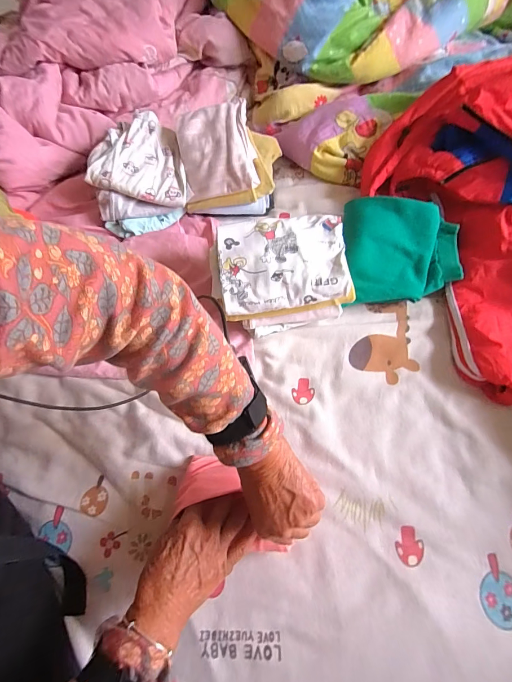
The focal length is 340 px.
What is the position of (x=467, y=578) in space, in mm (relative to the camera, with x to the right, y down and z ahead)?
(258, 288, 417)

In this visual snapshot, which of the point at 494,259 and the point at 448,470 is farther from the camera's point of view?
the point at 494,259

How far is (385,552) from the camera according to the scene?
0.431 meters

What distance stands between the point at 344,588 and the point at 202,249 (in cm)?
54.3

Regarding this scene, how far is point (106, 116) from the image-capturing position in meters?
0.694

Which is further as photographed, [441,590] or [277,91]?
[277,91]

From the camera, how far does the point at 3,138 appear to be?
1.945 ft

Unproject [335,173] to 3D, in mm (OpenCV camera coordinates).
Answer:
(165, -345, 707)

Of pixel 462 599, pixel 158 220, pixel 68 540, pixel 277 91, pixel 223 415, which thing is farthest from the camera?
pixel 277 91

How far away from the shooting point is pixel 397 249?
58.6 cm

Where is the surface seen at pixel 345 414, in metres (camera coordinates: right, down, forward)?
(0.133, 0.109, 0.507)

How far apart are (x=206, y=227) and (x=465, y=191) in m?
0.471

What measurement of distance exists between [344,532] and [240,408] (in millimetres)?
271

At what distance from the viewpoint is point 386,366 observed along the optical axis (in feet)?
1.781

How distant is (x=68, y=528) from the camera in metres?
0.449

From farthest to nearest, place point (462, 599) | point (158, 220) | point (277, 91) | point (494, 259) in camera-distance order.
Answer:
point (277, 91) > point (158, 220) > point (494, 259) > point (462, 599)

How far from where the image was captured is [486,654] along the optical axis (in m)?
0.386

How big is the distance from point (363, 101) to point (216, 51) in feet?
1.170

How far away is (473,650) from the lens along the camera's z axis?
15.24 inches

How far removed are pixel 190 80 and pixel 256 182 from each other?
40.1 cm

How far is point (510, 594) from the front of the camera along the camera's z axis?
41.1 centimetres

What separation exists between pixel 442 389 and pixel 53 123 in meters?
0.824

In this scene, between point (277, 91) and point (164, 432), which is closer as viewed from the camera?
point (164, 432)
